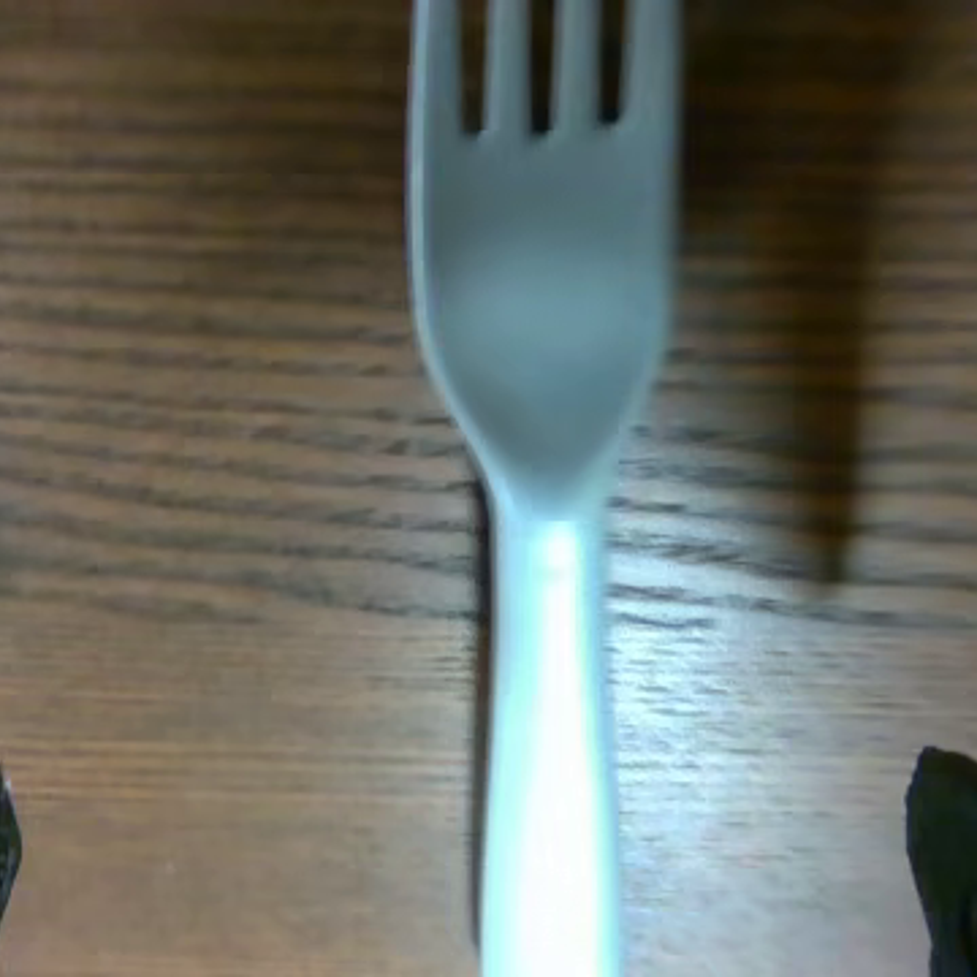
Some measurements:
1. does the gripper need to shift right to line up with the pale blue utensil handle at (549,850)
Yes
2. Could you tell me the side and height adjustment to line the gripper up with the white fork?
Getting the TCP in line with the white fork takes 0.009m to the right and 0.061m up.
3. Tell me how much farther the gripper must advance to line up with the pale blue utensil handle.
Counting only the direction the gripper points, the pale blue utensil handle is ahead of the jaw tips by 0.016m.
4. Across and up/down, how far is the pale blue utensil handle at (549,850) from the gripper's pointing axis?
To line the gripper up with the pale blue utensil handle at (549,850) in its own frame, it should move 0.015m to the right and 0.024m down.
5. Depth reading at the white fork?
The range from the camera to the white fork is 0.081m.
